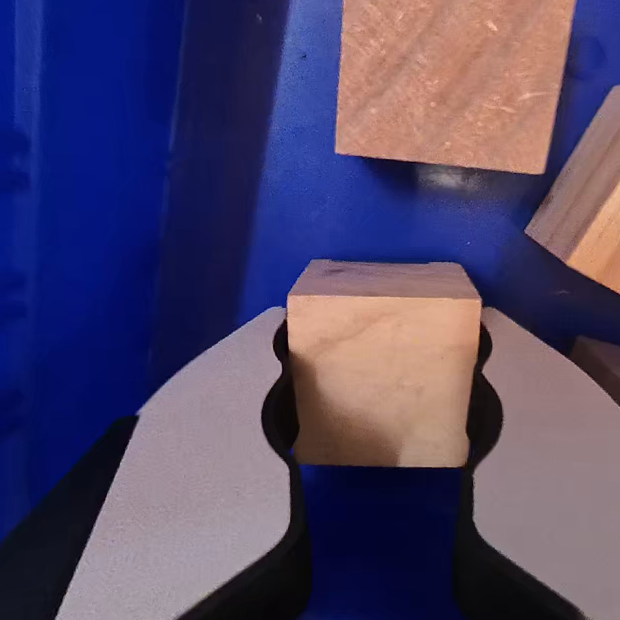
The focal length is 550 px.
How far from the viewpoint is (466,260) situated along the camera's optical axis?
0.143 m

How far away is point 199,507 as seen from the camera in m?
0.077

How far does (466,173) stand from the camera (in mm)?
137

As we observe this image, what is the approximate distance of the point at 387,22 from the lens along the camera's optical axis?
0.314ft

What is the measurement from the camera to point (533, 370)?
0.324 feet

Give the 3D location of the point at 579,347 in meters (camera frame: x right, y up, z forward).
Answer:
(0.074, -0.010, 0.140)

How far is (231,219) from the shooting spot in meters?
0.149

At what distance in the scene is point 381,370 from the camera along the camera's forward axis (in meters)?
0.113

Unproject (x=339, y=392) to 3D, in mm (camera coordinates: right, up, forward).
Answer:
(7, -18, 116)

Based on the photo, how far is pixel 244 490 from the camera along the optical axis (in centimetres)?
7.9

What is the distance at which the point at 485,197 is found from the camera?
13.8cm
